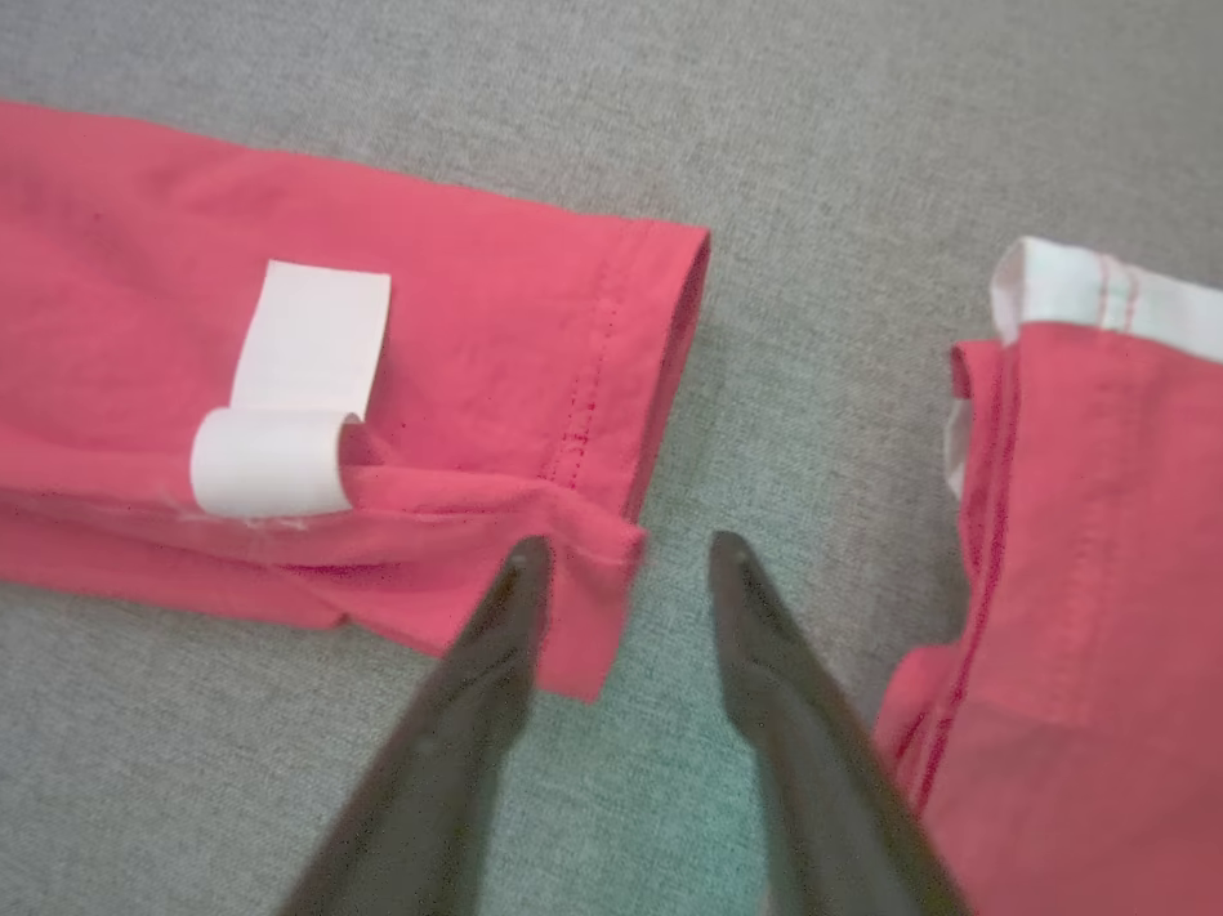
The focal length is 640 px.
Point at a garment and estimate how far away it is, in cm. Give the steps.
Position in the image: (36, 248)
Edges: (169, 605), (256, 151)
Apparent size = sqrt((256 - 169)^2 + (605 - 151)^2) = 462 px
Real size ≈ 11.1 cm
Depth = focal length * real size / apparent size = 640 * 11.1 / 462 = 15.4 cm
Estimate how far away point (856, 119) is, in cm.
16.8
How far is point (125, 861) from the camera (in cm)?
13.7
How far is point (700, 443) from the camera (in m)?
0.15
